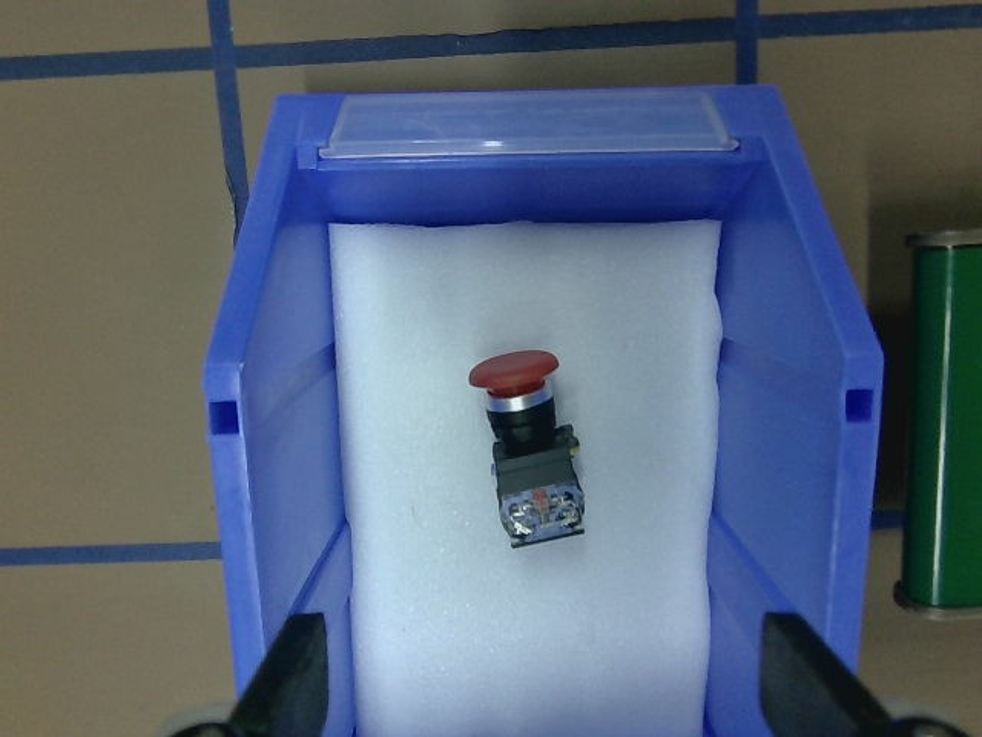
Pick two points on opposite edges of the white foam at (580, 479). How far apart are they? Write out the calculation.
True size: about 17.0 cm
Edge pixels: (346, 482), (713, 478)
Size in pixels = sqrt((713 - 346)^2 + (482 - 478)^2) = 367 px
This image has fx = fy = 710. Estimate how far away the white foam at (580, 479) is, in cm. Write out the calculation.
Distance from the camera = focal length * true size / size in pixels = 710 * 17.0 / 367 = 32.9 cm
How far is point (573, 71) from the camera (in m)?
0.325
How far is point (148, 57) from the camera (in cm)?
32.3
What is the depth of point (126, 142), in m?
0.330
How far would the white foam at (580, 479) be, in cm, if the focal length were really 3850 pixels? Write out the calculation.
Distance from the camera = focal length * true size / size in pixels = 3850 * 17.0 / 367 = 178.3 cm
